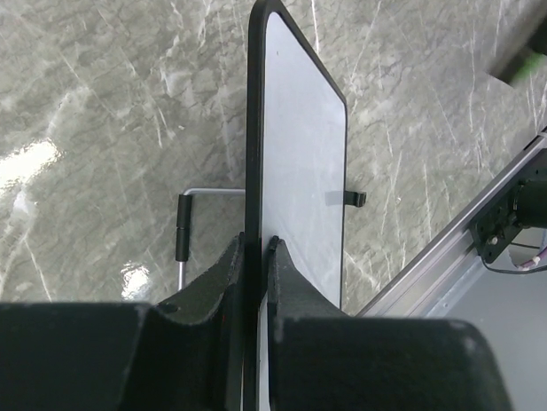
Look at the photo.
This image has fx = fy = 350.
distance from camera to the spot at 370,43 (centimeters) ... 35.0
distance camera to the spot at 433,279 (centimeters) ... 41.8
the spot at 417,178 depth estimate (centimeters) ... 39.5
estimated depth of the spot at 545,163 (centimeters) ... 49.3
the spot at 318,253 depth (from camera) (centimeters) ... 23.2
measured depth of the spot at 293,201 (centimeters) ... 17.6
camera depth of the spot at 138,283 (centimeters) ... 26.9
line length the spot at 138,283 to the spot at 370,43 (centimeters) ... 31.4
